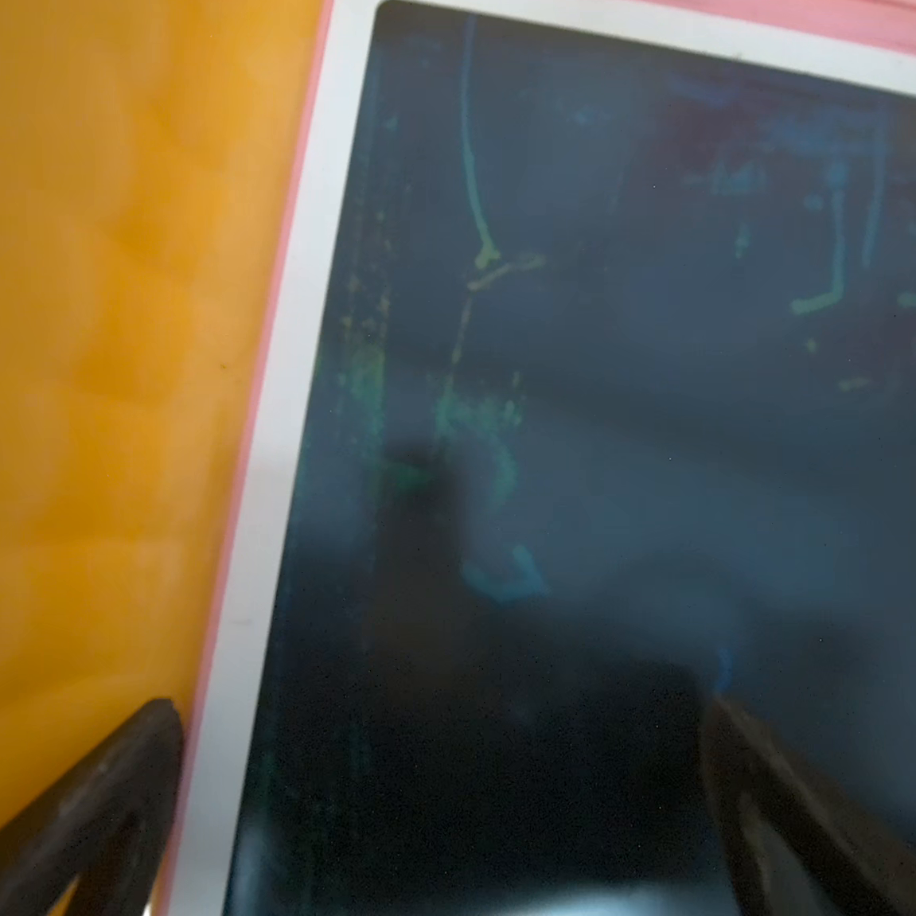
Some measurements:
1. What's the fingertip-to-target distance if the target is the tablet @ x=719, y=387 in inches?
3.1 inches.
